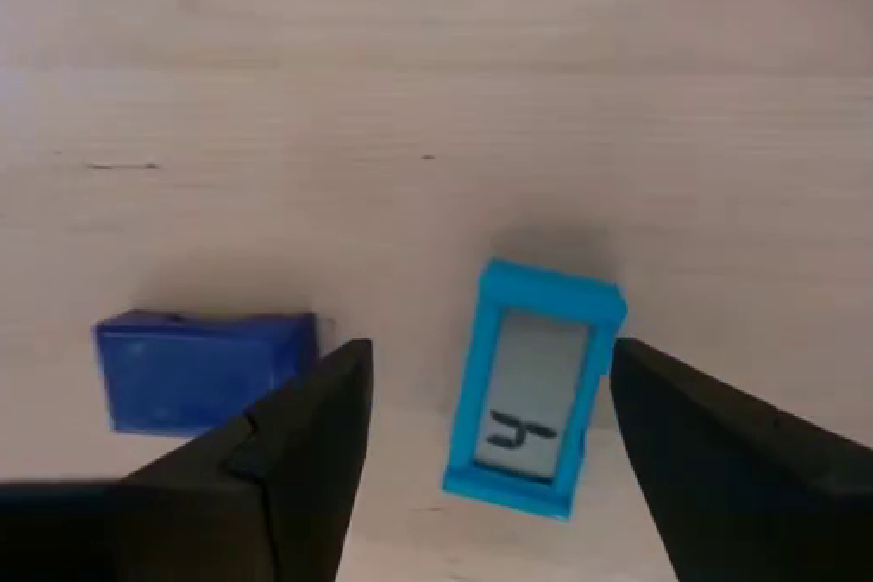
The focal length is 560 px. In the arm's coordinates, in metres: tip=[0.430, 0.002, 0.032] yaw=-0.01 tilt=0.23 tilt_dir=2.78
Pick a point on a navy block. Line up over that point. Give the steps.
Navy block: pixel (207, 370)
Where the gripper would land: (515, 311)
Gap right in the picture ~ -0.083 m
Gap up in the picture ~ -0.023 m
Picture right, in the arm's axes = (cos(yaw), sin(yaw)) = (cos(-0.01), sin(-0.01)) = (1.000, -0.010)
Picture up, in the arm's axes = (-sin(yaw), cos(yaw)) = (0.010, 1.000)
Move = gap right * picture right + gap up * picture up = -0.083 * (1.000, -0.010) + (-0.023) * (0.010, 1.000) = (-0.083, -0.022) m
New position = tip + move = (0.430, 0.002) + (-0.083, -0.022) = (0.347, -0.020) m
Distance to move = sqrt((-0.083)**2 + (-0.022)**2) = 0.086 m
Lined up before the move (within 0.02 m)? 0.086 >= 0.02, so no
